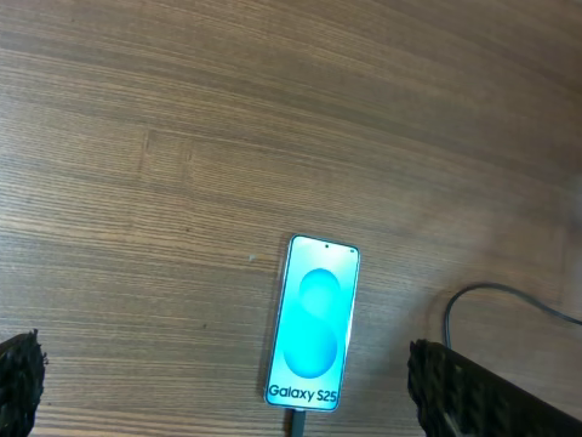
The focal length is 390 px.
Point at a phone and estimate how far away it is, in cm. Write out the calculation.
Location: (324, 261)
Endpoints: (300, 408), (326, 240)
Span in pixels = sqrt((326 - 300)^2 + (408 - 240)^2) = 170 px
Real span: about 14.5 cm
Distance = focal length * real span / span in pixels = 390 * 14.5 / 170 = 33.3 cm
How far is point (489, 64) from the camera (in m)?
0.444
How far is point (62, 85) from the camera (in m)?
0.309
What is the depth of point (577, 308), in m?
0.449
